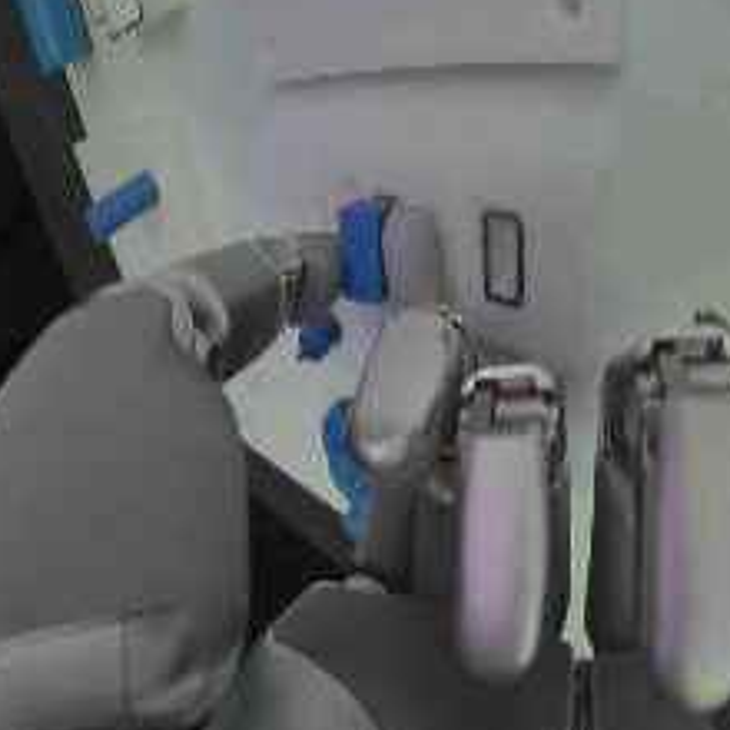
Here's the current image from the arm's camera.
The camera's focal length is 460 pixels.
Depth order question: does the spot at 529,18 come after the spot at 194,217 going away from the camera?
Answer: no
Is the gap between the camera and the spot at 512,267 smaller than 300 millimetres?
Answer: yes
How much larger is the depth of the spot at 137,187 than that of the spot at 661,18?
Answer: 131 millimetres
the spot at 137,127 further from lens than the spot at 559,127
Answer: yes
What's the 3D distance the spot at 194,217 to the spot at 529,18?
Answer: 180 millimetres
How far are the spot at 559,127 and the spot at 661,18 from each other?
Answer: 31 millimetres
